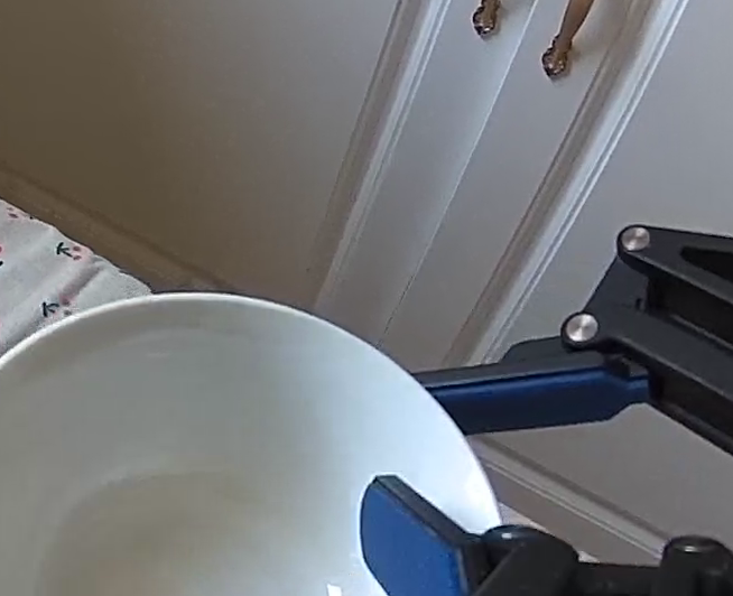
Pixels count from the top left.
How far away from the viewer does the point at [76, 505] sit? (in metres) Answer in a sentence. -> From the lens, the point at [76, 505] is about 0.152 m away.
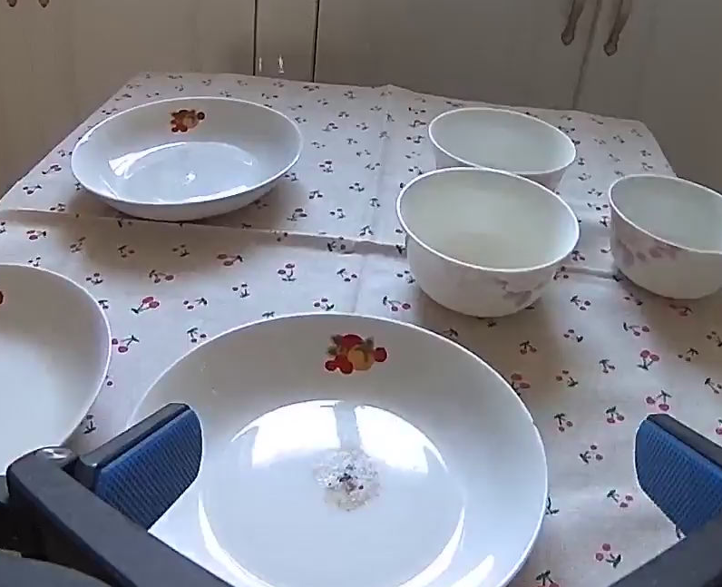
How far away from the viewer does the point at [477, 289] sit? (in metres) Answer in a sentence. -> From the lens, the point at [477, 289] is about 0.368 m away.
